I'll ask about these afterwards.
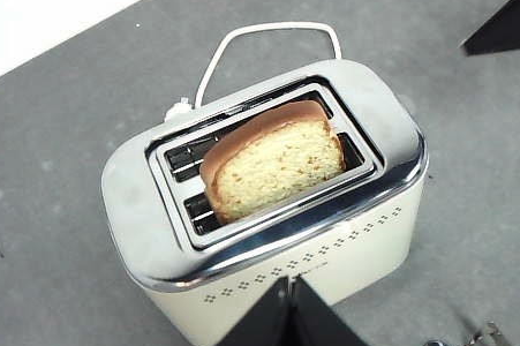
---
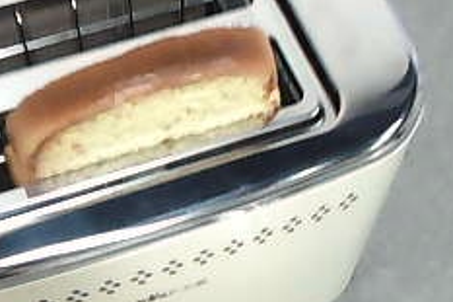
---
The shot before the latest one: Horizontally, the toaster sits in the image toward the right.
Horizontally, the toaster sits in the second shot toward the left.
